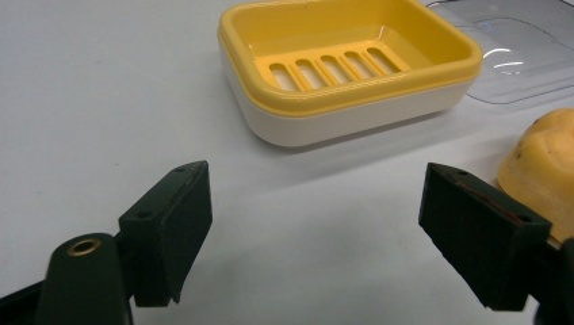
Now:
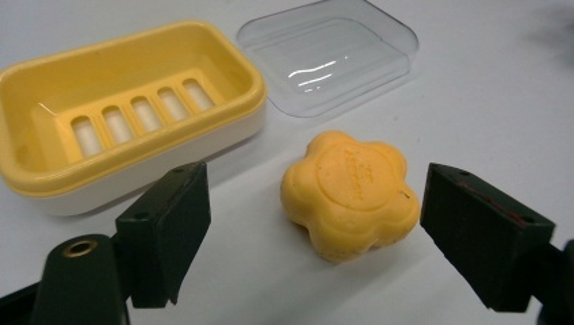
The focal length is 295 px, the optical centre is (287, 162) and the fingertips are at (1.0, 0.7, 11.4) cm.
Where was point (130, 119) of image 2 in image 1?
[324, 73]
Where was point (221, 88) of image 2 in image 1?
[409, 59]
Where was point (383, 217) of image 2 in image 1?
out of view
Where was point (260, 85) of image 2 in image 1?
[479, 52]
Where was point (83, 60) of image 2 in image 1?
[293, 10]
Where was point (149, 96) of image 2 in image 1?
[338, 57]
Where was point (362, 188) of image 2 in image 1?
out of view
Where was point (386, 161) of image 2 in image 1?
out of view
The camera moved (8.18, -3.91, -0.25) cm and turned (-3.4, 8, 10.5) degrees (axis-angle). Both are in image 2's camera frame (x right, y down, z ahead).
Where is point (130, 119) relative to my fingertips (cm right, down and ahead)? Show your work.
Same point in image 1: (324, 73)
Lens distortion: small
Corrected for the turn = (324, 73) rotated by (3.4, -8, -10.5) degrees = (264, 52)
Disparity in x = 264 - 130 = 134 px
Pixels from centre = 264 - 287 = -23 px
Depth = (focal length * move right - pixels from centre * move ahead) / disparity = (295 * 8.18 - (-23) * (-0.25)) / 134 = (2413.1 - 5.75) / 134 = 2407.35 / 134 = 18.0 cm
Right of the camera = (x - centre x) * depth / focal length = (130 - 287) * 18.0 / 295 = -9.6 cm
Down from the camera = (y - centre y) * depth / focal length = (119 - 162) * 18.0 / 295 = -2.6 cm
Offset = (right, down, depth) - fingertips = (-9.6, -2.6, 18.0) - (1.0, 0.7, 11.4) = (-10.6, -3.3, 6.6) cm
Between the fingers? no
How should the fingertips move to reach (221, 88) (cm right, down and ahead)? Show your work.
Same point in image 1: (409, 59)
Lens distortion: small
Corrected for the turn = (409, 59) rotated by (3.4, -8, -10.5) degrees = (344, 27)
Disparity in x = 344 - 221 = 123 px
Pixels from centre = 344 - 287 = 57 px
Depth = (focal length * move right - pixels from centre * move ahead) / disparity = (295 * 8.18 - 57 * (-0.25)) / 123 = (2413.1 - (-14.25)) / 123 = 2427.35 / 123 = 19.7 cm
Right of the camera = (x - centre x) * depth / focal length = (221 - 287) * 19.7 / 295 = -4.4 cm
Down from the camera = (y - centre y) * depth / focal length = (88 - 162) * 19.7 / 295 = -4.9 cm
Offset = (right, down, depth) - fingertips = (-4.4, -4.9, 19.7) - (1.0, 0.7, 11.4) = (-5.4, -5.6, 8.3) cm
Between the fingers? no
